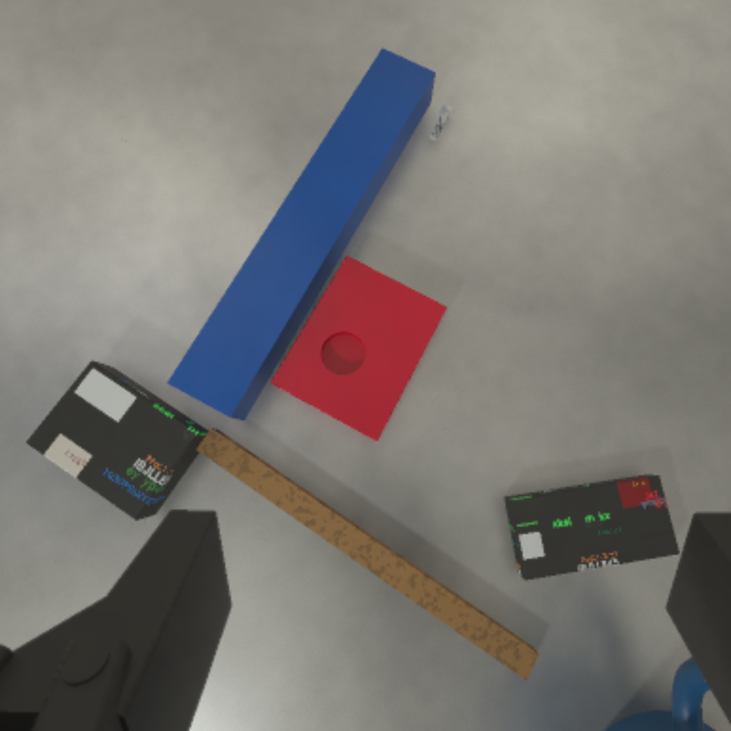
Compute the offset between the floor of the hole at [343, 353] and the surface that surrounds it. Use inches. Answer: 0.2
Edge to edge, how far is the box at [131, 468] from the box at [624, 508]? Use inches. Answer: 5.3
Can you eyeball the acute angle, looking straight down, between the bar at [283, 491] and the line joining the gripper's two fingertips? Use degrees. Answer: 32
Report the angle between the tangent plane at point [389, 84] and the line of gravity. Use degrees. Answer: 90
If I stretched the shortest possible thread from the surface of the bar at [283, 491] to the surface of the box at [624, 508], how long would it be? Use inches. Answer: 0.8
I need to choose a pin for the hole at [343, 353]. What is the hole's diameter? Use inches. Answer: 0.8
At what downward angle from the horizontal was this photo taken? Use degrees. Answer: 81
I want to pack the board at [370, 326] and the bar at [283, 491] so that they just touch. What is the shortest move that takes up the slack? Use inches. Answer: 1.2
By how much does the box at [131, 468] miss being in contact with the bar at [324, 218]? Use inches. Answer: 0.4
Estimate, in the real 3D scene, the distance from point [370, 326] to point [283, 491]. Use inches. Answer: 3.2
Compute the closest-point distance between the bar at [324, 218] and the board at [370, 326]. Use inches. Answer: 0.2
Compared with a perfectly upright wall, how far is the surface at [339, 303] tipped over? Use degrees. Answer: 90
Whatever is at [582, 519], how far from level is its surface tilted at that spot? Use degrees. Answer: 0
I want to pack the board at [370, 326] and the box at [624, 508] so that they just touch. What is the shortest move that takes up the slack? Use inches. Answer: 2.4
